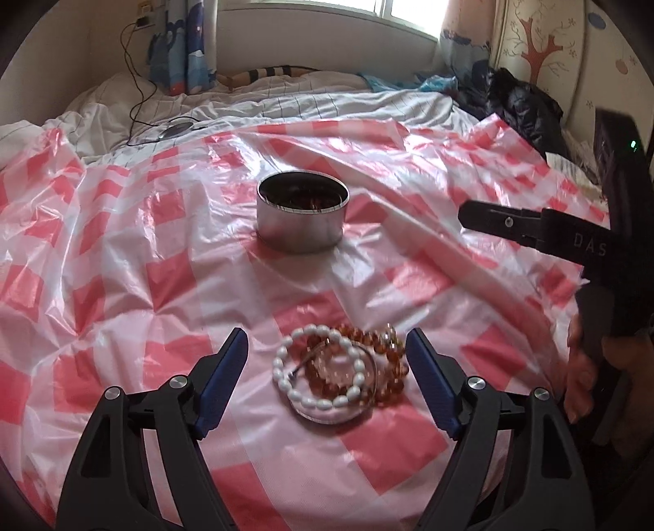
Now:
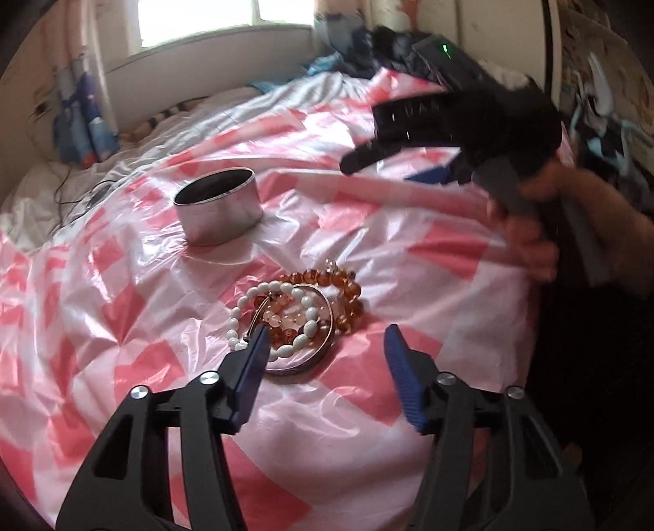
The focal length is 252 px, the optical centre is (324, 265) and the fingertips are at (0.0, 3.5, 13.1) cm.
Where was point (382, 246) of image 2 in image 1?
[440, 331]
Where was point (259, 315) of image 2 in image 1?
[310, 358]
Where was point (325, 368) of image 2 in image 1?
[351, 430]
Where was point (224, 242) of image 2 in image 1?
[294, 252]
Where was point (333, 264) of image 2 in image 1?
[393, 332]
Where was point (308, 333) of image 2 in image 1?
[349, 398]
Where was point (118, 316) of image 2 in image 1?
[162, 281]
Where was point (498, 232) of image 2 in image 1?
[537, 355]
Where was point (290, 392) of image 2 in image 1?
[314, 440]
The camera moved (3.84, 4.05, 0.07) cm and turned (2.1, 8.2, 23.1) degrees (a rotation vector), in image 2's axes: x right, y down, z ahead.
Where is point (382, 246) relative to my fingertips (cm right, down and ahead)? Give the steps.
In image 1: (440, 331)
Lens distortion: large, but it has little effect on this depth
Corrected for the turn = (440, 331) rotated by (-2.1, -8.2, -23.1) degrees = (417, 295)
Parallax in y = 295 - 246 = 49 px
Pixels from centre = 295 - 265 = 30 px
Depth = (focal length * move down - pixels from centre * move ahead) / parallax = (252 * 4.05 - 30 * 0.07) / 49 = (1020.6 - 2.1) / 49 = 1018.5 / 49 = 20.8 cm
Right of the camera = (x - centre x) * depth / focal length = (382 - 324) * 20.8 / 252 = 4.8 cm
Down from the camera = (y - centre y) * depth / focal length = (246 - 265) * 20.8 / 252 = -1.6 cm
Offset = (right, down, depth) - fingertips = (4.8, -1.6, 20.8) - (0.0, 3.5, 13.1) = (4.8, -5.1, 7.7) cm
Between the fingers? no
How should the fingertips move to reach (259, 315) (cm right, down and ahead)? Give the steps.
In image 1: (310, 358)
Lens distortion: small
Corrected for the turn = (310, 358) rotated by (-2.1, -8.2, -23.1) degrees = (315, 374)
Parallax in y = 374 - 315 = 59 px
Pixels from centre = 374 - 265 = 109 px
Depth = (focal length * move down - pixels from centre * move ahead) / parallax = (252 * 4.05 - 109 * 0.07) / 59 = (1020.6 - 7.63) / 59 = 1012.97 / 59 = 17.2 cm
Right of the camera ≈ -4.6 cm
Down from the camera ≈ 3.5 cm
Offset = (right, down, depth) - fingertips = (-4.6, 3.5, 17.2) - (0.0, 3.5, 13.1) = (-4.6, 0.0, 4.1) cm
Between the fingers? no
